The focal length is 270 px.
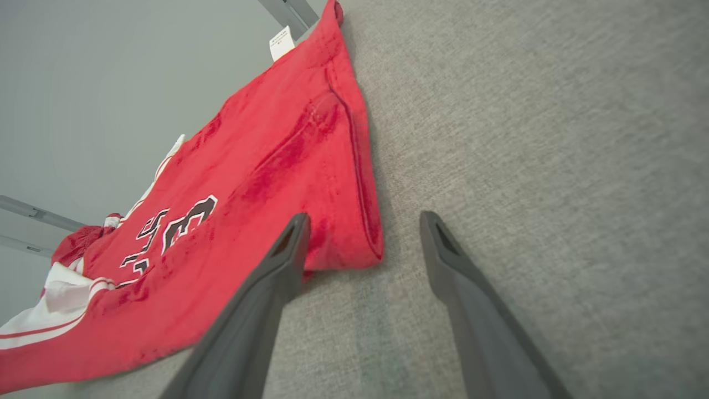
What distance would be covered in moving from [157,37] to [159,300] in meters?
0.574

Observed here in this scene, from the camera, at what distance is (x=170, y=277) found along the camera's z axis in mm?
188

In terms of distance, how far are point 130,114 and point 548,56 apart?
0.806 meters

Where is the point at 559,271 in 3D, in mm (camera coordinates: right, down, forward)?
(60, 21, 77)

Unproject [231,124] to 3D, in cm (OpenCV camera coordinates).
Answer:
(-11.0, -6.7, 24.5)

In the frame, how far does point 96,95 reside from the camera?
1.900 feet

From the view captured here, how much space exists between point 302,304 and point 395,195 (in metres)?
0.064

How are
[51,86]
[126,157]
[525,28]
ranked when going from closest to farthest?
[525,28]
[51,86]
[126,157]

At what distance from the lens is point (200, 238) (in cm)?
18.2

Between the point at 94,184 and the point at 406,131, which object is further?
the point at 94,184

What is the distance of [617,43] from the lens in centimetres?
8.9

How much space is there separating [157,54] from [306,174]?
0.617m

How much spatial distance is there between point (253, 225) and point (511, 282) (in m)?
0.134

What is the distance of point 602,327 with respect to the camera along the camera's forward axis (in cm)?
6.8

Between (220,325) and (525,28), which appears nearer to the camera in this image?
(220,325)

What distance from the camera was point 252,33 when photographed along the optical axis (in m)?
0.545

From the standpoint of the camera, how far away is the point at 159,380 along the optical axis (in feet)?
0.550

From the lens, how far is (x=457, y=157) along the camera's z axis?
108 millimetres

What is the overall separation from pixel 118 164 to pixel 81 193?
18.1 cm

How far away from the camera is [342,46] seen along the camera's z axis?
183mm

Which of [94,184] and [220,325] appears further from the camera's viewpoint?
[94,184]

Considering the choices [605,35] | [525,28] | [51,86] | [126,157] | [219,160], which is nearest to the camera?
[605,35]

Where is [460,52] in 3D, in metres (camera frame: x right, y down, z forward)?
(0.051, -0.070, 0.129)
